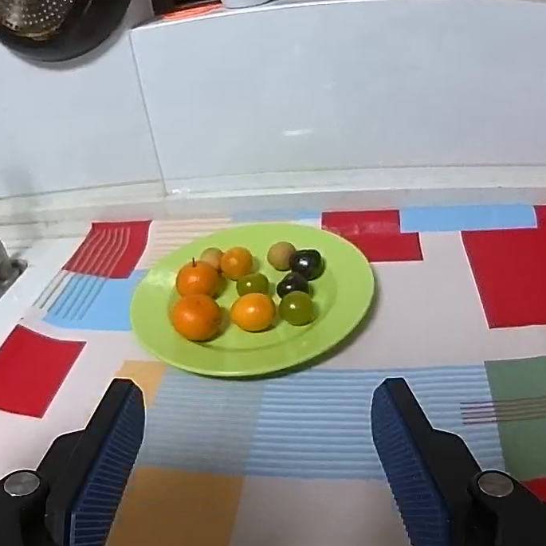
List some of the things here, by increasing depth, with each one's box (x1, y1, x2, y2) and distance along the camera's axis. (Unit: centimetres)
orange fruit: [170, 293, 222, 342], 39.2 cm
orange fruit: [230, 293, 275, 332], 39.5 cm
green plate: [130, 223, 375, 378], 41.7 cm
orange fruit: [175, 261, 222, 297], 44.0 cm
dark purple grape: [290, 249, 324, 281], 44.8 cm
orange fruit: [220, 247, 254, 281], 46.4 cm

